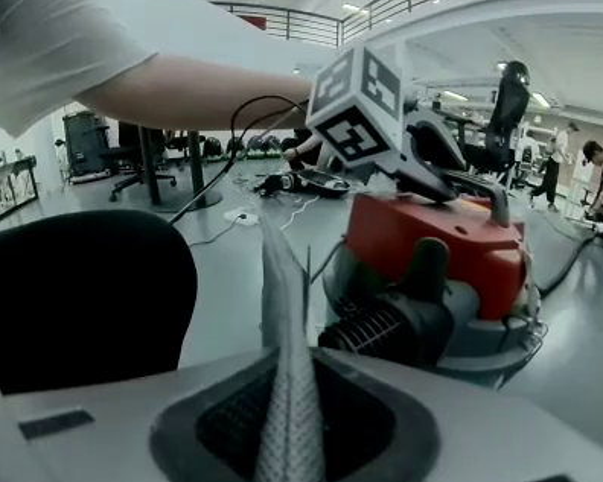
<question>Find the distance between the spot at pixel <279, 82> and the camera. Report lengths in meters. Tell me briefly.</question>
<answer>0.247m or so.</answer>
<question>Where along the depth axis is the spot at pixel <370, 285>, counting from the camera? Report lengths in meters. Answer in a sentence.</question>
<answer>The depth is 0.241m.</answer>
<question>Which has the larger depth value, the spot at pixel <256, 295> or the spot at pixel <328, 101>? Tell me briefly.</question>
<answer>Farther: the spot at pixel <256, 295></answer>
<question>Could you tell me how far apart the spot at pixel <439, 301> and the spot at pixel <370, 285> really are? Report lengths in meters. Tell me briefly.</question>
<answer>About 0.084m apart.</answer>
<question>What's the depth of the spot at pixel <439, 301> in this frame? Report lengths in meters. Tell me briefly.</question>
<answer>Maybe 0.165m.</answer>
